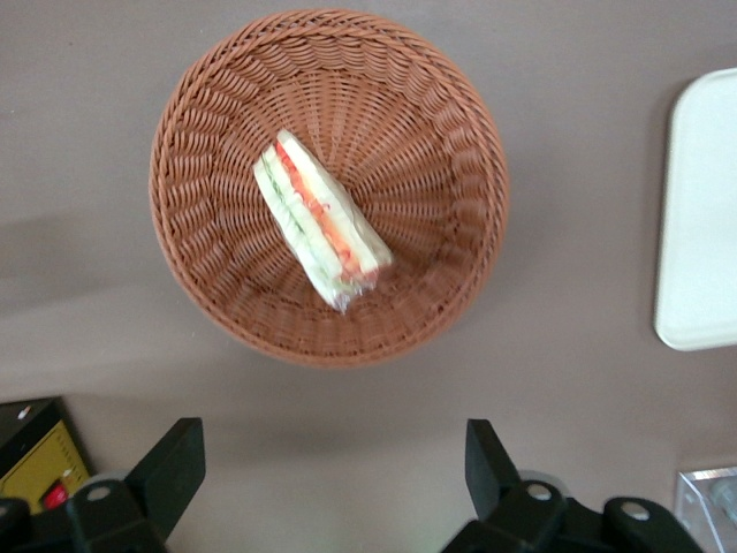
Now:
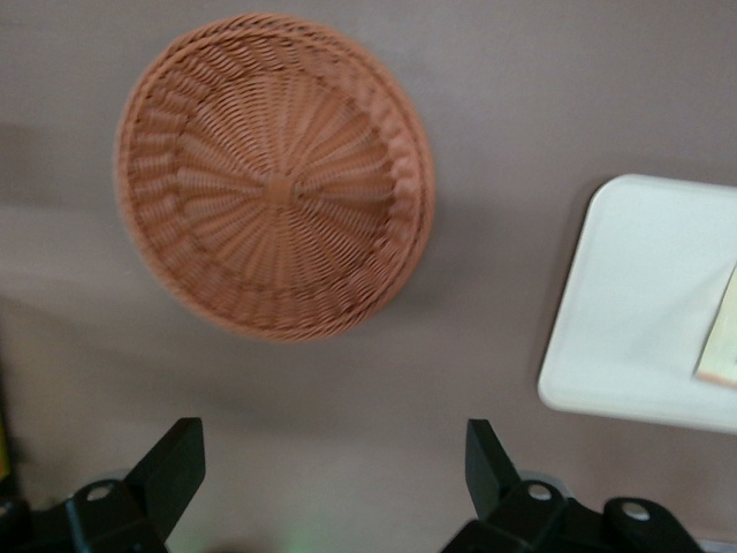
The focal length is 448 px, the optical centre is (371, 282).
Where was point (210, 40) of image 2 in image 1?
[220, 64]
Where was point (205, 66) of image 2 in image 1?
[219, 94]
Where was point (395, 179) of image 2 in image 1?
[451, 154]
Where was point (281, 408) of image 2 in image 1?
[386, 429]
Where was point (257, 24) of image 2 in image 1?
[266, 30]
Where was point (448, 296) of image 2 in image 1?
[535, 264]
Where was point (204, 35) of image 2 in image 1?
[213, 59]
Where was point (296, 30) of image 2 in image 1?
[310, 23]
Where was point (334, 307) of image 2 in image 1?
[421, 310]
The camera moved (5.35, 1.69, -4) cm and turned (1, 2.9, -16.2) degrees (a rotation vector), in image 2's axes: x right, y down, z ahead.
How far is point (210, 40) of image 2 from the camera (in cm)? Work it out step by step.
Match in image 1: (220, 64)
Lens distortion: small
Corrected for the turn = (220, 64) rotated by (-1, -2.9, 16.2) degrees = (263, 34)
Parallax in x = 263 - 210 = 53 px
Pixels from centre = 263 - 371 = -108 px
Depth = (focal length · move right - pixels from centre · move ahead) / parallax = (448 · 5.35 - (-108) · (-4)) / 53 = (2396.8 - 432) / 53 = 1964.8 / 53 = 37.1 cm
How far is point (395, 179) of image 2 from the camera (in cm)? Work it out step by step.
Match in image 1: (451, 154)
Lens distortion: small
Corrected for the turn = (451, 154) rotated by (-1, -2.9, 16.2) degrees = (459, 187)
Parallax in x = 459 - 395 = 64 px
Pixels from centre = 459 - 371 = 88 px
Depth = (focal length · move right - pixels from centre · move ahead) / parallax = (448 · 5.35 - 88 · (-4)) / 64 = (2396.8 - (-352)) / 64 = 2748.8 / 64 = 43.0 cm
